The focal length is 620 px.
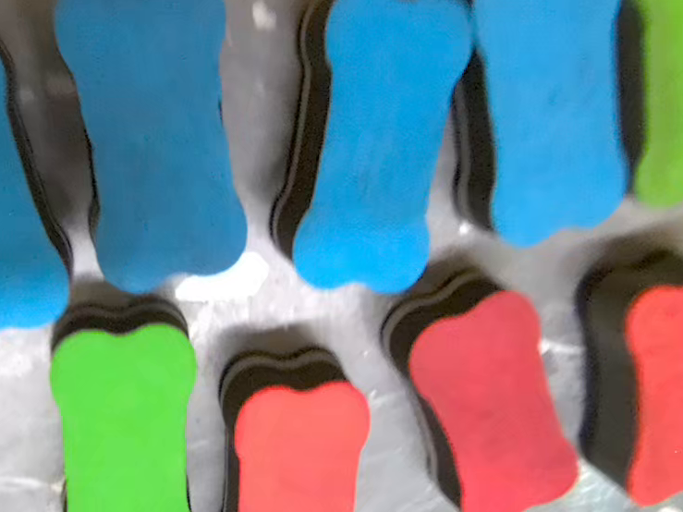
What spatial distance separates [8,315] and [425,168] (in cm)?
11.0

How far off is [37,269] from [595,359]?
17.6cm

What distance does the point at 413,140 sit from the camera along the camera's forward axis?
16.4 cm

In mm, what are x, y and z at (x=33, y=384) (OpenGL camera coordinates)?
(-87, -35, -163)

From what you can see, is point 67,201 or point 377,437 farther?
point 377,437

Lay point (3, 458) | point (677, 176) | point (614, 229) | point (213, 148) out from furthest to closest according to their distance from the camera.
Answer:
point (614, 229), point (677, 176), point (3, 458), point (213, 148)

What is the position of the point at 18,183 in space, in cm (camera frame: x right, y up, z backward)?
(-7.3, 1.5, -12.8)

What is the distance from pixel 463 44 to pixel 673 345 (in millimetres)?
110

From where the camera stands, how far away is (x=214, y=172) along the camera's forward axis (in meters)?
0.145

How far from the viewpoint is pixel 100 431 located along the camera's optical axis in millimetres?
157

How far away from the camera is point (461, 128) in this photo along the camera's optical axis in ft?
0.609

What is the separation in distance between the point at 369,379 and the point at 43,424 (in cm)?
10.0

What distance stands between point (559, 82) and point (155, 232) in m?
0.108

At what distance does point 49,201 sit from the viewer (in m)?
0.150

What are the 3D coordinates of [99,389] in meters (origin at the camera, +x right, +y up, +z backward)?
(-0.062, -0.033, -0.153)

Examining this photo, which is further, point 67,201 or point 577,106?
point 577,106

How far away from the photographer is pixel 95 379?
0.152 meters

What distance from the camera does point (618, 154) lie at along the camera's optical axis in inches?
7.45

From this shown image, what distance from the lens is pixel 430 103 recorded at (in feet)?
0.532

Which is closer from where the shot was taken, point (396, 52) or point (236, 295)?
point (396, 52)

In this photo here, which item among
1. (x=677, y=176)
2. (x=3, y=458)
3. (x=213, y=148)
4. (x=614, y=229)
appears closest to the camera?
(x=213, y=148)

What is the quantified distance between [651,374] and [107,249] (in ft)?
0.534

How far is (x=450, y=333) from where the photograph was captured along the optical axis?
189 millimetres
